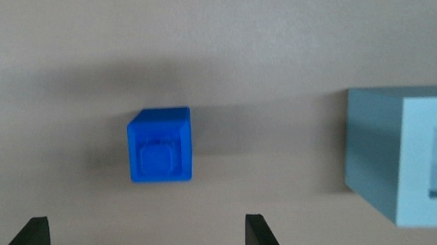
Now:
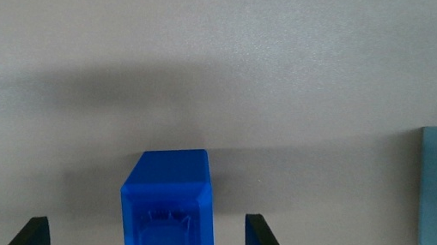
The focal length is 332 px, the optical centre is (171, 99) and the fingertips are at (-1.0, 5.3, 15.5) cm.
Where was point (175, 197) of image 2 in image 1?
[165, 131]
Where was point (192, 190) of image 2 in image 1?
[176, 126]
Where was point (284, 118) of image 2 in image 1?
[246, 82]
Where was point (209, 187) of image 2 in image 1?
[188, 124]
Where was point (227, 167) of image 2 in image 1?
[204, 119]
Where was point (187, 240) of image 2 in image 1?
[172, 158]
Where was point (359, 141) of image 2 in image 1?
[301, 99]
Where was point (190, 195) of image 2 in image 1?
[175, 129]
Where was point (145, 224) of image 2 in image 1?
[144, 144]
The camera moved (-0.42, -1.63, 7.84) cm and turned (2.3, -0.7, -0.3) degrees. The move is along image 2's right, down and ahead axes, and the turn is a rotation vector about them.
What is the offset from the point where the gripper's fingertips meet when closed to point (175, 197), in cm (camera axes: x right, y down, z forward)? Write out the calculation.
Match in image 1: (165, 131)
Lens distortion: small
Without the rotation = (165, 131) rotated by (-2.3, 0.7, 0.3) degrees = (169, 144)
Parallax in y = 144 - 197 = -53 px
Pixels from centre = 144 - 99 = 45 px
Depth = (focal length * move down - pixels from centre * move ahead) / parallax = (332 * (-1.63) - 45 * 7.84) / (-53) = (-541.16 - 352.8) / (-53) = -893.96 / (-53) = 16.9 cm
Right of the camera = (x - centre x) * depth / focal length = (175 - 171) * 16.9 / 332 = 0.2 cm
Down from the camera = (y - centre y) * depth / focal length = (197 - 99) * 16.9 / 332 = 5.0 cm
Offset = (right, down, depth) - fingertips = (0.2, 5.0, 16.9) - (-1.0, 5.3, 15.5) = (1.2, -0.3, 1.4) cm
Between the fingers? maybe
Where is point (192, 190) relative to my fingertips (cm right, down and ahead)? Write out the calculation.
Match in image 1: (176, 126)
Lens distortion: small
Without the rotation = (176, 126) rotated by (-2.3, 0.7, 0.3) degrees = (180, 140)
Parallax in y = 140 - 190 = -50 px
Pixels from centre = 140 - 99 = 41 px
Depth = (focal length * move down - pixels from centre * move ahead) / parallax = (332 * (-1.63) - 41 * 7.84) / (-50) = (-541.16 - 321.44) / (-50) = -862.6 / (-50) = 17.3 cm
Right of the camera = (x - centre x) * depth / focal length = (192 - 171) * 17.3 / 332 = 1.1 cm
Down from the camera = (y - centre y) * depth / focal length = (190 - 99) * 17.3 / 332 = 4.7 cm
Offset = (right, down, depth) - fingertips = (1.1, 4.7, 17.3) - (-1.0, 5.3, 15.5) = (2.1, -0.6, 1.8) cm
Between the fingers? no
